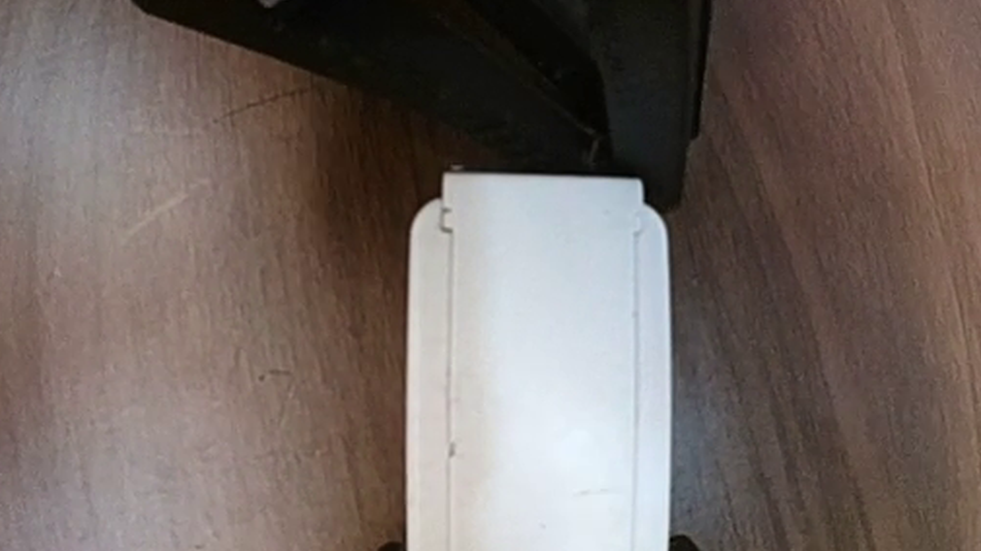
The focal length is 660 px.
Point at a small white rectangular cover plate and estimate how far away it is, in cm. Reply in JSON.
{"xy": [539, 321], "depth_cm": 8.4}
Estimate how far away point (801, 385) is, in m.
0.109
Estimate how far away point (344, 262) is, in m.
0.104
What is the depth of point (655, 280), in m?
0.088
